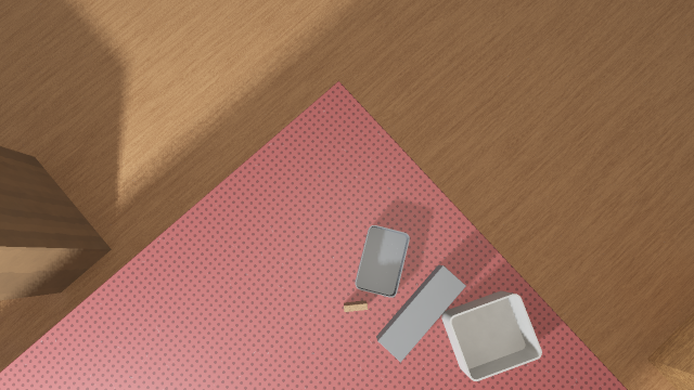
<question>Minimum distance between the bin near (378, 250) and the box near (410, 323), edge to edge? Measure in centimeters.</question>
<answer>3.4 cm</answer>
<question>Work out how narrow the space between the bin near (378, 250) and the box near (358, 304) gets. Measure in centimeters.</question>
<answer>2.3 cm</answer>
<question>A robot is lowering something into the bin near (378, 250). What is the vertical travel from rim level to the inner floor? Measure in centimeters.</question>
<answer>4.2 cm</answer>
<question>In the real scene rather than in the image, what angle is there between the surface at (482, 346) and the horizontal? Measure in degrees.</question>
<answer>0°</answer>
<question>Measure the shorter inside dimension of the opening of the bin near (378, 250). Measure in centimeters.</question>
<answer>9.5 cm</answer>
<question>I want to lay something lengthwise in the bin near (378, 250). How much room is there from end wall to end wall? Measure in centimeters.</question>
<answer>15.1 cm</answer>
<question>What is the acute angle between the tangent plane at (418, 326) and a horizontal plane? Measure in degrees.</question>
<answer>0°</answer>
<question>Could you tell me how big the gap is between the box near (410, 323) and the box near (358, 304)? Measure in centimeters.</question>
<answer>6.4 cm</answer>
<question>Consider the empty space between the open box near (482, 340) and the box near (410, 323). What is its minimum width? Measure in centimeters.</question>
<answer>1.3 cm</answer>
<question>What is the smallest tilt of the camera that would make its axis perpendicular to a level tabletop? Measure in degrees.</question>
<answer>7°</answer>
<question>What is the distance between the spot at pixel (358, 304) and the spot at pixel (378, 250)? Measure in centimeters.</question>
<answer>15.1 cm</answer>
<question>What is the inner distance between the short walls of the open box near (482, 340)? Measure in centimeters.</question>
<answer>16.2 cm</answer>
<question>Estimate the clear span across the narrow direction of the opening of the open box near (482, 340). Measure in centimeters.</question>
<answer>14.1 cm</answer>
